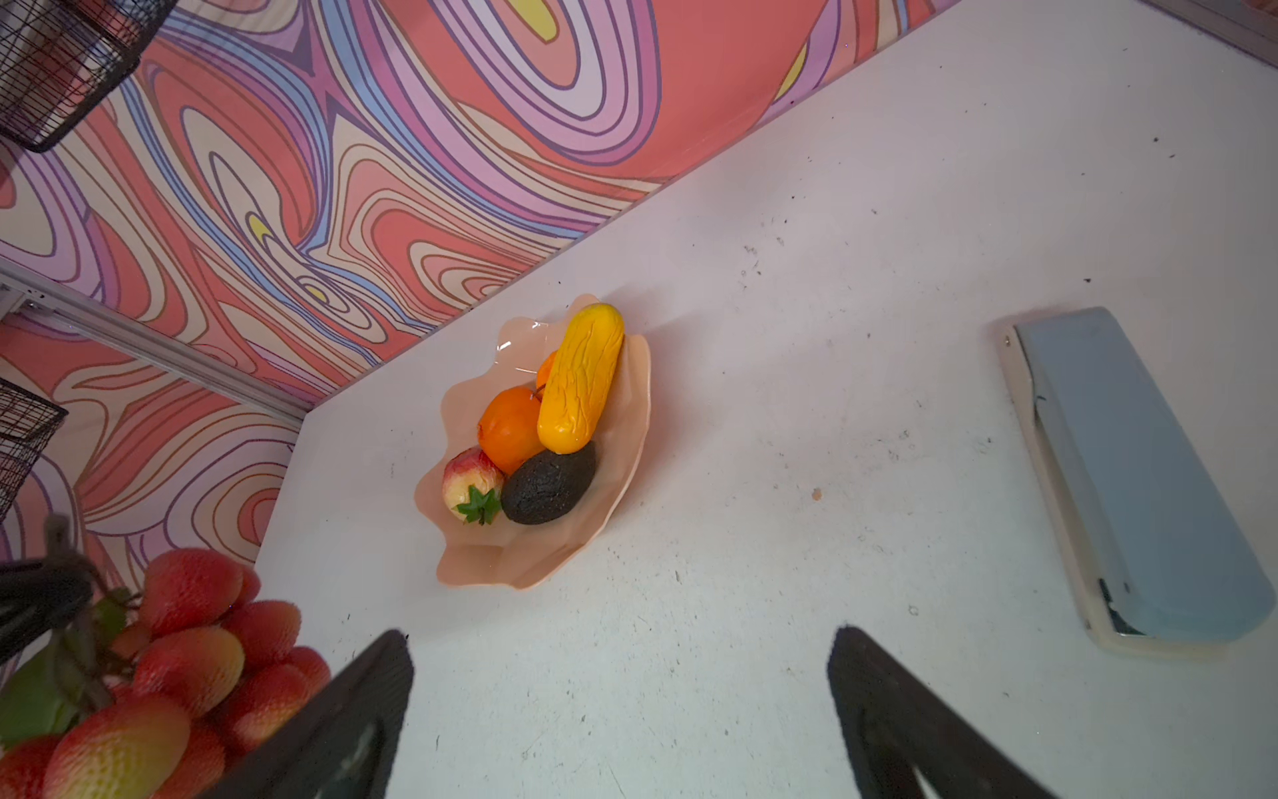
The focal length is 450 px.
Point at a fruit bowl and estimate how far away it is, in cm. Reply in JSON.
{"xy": [503, 553], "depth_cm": 38.0}
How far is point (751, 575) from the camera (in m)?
0.296
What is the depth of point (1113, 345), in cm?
20.7
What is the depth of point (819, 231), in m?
0.387
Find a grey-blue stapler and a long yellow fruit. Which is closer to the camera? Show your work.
Grey-blue stapler: pixel (1098, 414), depth ≈ 19.5 cm
Long yellow fruit: pixel (583, 370), depth ≈ 35.4 cm
Comparison: 19.5 < 35.4
Closer: grey-blue stapler
